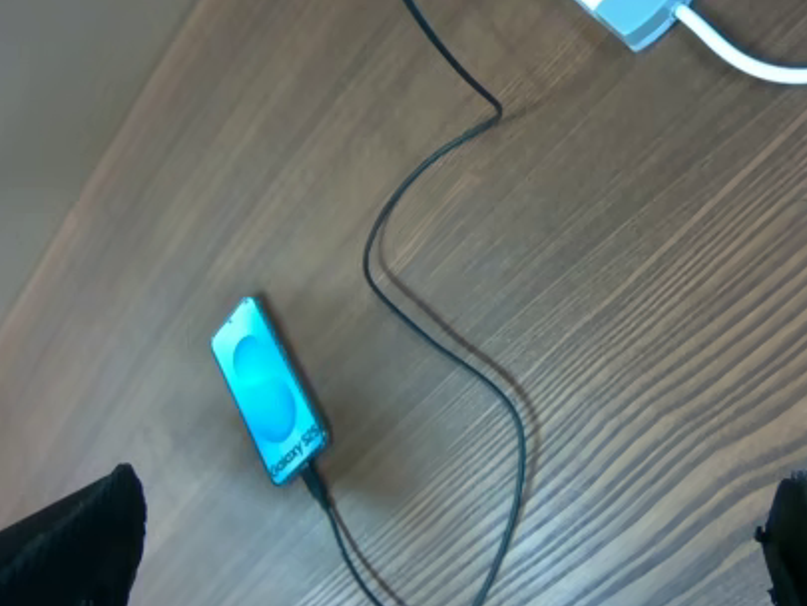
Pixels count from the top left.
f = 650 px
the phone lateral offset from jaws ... left: 6.1 inches
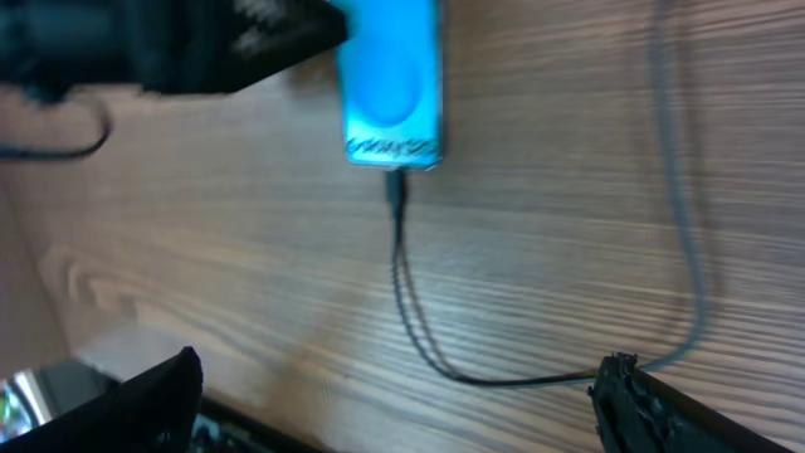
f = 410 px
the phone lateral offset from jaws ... left: 0.2 inches
